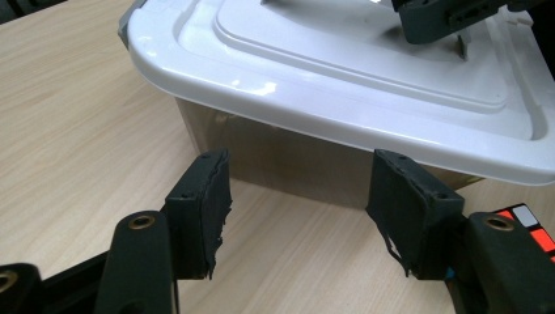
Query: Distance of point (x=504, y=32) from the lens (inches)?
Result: Roughly 7.9 in.
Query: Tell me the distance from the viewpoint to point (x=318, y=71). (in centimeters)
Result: About 16.5 cm.
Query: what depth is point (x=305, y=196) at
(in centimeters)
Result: Close to 25.3 cm.
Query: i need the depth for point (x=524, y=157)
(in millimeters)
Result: About 143 mm from the camera.
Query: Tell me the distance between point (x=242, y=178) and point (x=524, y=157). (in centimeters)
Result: Somewhere around 18.8 cm.
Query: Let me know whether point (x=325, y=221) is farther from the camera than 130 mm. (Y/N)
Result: Y
